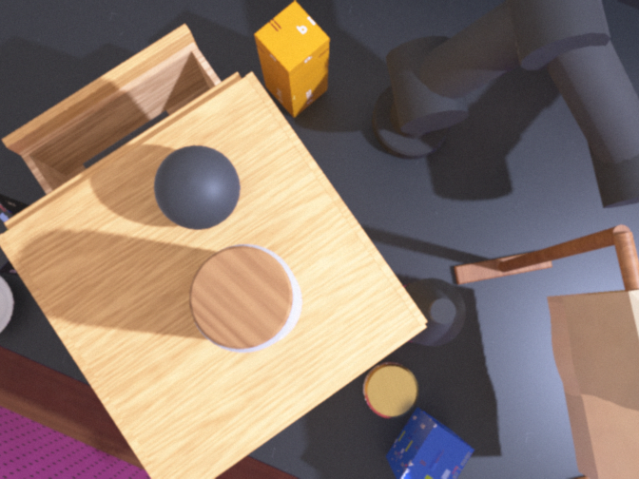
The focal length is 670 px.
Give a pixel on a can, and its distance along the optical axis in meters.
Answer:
[391,390], 1.044 meters

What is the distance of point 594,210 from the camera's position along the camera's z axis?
3.655ft

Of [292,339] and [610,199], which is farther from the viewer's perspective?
[610,199]

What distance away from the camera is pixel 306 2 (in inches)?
45.50

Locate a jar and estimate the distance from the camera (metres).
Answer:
[244, 298], 0.460 metres

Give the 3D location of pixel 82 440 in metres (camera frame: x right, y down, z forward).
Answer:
(-0.641, 0.544, 1.833)

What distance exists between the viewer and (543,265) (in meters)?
1.091

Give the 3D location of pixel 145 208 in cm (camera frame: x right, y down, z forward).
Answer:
(-15.7, -2.8, 61.0)

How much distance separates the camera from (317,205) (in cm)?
61.0

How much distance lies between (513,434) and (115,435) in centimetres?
117.4

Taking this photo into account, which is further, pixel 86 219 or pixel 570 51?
pixel 570 51

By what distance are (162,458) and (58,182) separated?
0.441 meters

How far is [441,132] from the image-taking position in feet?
3.587

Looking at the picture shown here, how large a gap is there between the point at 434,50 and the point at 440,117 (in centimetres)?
9.1

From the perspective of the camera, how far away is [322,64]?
1002 millimetres

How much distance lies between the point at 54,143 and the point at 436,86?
495mm

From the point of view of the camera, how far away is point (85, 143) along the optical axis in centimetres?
88.9

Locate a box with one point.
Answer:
(294, 58)

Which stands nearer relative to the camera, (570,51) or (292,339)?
(292,339)

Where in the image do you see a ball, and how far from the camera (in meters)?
(197, 187), 0.540 meters

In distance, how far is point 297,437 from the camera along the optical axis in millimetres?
1070
